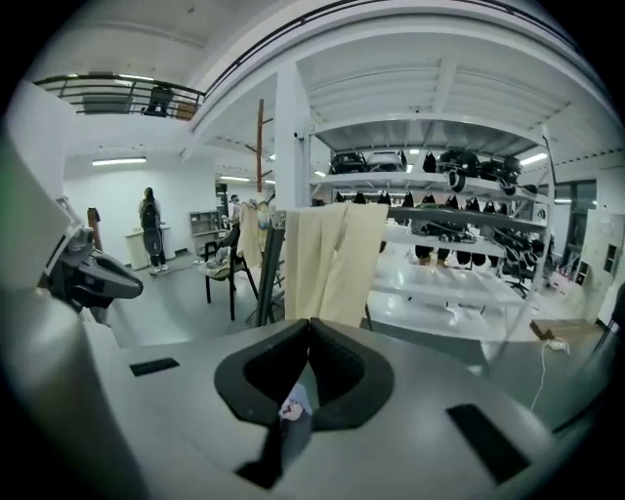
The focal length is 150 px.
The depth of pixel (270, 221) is 1.4 ft.
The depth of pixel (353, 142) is 4.1 ft.
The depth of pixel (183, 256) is 9.4 ft.
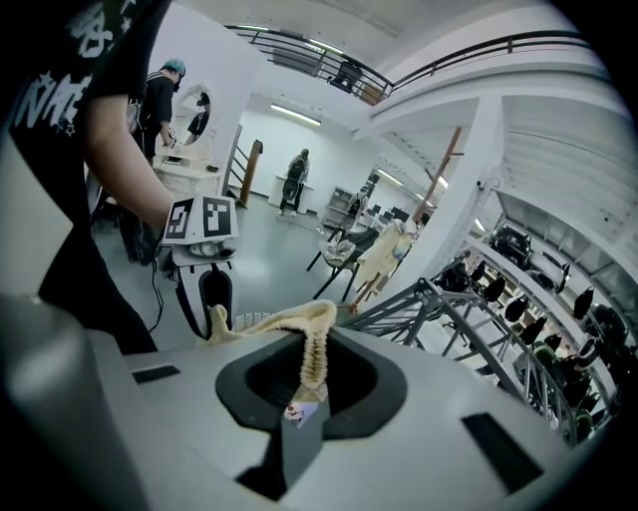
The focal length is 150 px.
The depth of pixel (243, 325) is 2.0 ft.
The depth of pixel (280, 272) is 5.3 ft.
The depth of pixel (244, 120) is 9.1 ft.
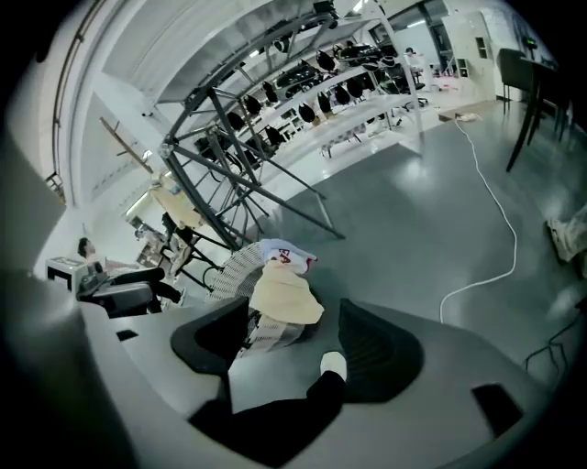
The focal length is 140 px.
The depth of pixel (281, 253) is 1.5 ft.
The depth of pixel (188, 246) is 3.5 ft.
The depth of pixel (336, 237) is 2.8 ft.
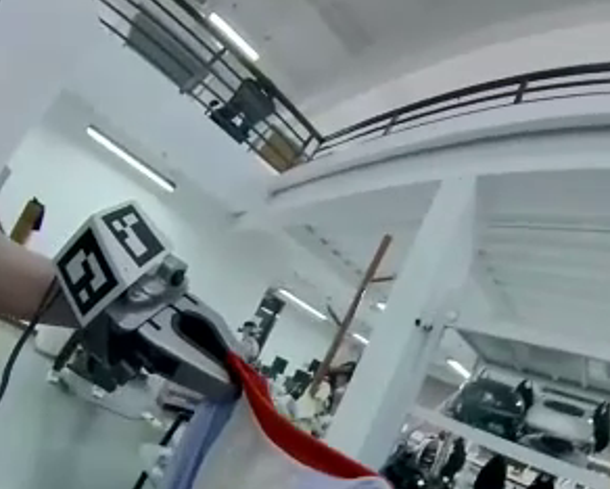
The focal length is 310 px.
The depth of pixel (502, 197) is 5.1 ft.
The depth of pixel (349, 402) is 4.1 ft.
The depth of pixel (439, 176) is 5.8 ft.
